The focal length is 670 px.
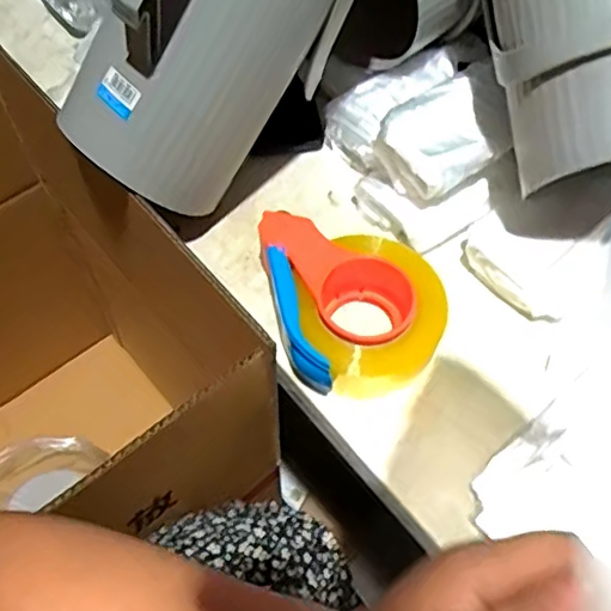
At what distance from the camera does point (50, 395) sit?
1.24 meters

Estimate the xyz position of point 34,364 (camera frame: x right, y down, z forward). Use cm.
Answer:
(-48.6, 10.5, 118.6)

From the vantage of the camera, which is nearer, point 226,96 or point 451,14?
point 226,96

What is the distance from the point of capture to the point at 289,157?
26.81 inches

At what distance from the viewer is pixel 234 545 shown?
1.689ft

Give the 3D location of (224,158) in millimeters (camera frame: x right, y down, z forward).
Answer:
(-68, -123, 562)

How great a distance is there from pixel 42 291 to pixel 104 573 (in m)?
0.87

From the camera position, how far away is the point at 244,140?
57.2 cm

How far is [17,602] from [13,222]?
29.41 inches

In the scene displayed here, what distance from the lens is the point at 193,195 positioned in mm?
574

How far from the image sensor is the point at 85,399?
1276 mm

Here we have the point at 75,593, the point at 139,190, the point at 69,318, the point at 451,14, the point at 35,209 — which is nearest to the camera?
the point at 75,593

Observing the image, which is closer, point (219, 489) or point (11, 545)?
point (11, 545)

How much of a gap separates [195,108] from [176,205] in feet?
0.31

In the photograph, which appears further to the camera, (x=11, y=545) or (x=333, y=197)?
(x=333, y=197)

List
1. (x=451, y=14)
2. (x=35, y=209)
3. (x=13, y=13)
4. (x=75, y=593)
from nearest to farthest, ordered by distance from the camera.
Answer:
1. (x=75, y=593)
2. (x=451, y=14)
3. (x=13, y=13)
4. (x=35, y=209)

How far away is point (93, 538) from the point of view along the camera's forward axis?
0.33 metres

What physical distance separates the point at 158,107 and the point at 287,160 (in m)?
0.19

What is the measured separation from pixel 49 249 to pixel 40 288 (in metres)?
0.09

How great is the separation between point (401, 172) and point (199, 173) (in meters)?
0.18

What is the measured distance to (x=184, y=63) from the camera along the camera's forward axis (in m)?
0.50

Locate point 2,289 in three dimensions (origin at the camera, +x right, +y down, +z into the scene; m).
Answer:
(-0.473, -0.025, 1.032)

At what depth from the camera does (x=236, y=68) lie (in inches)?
20.13
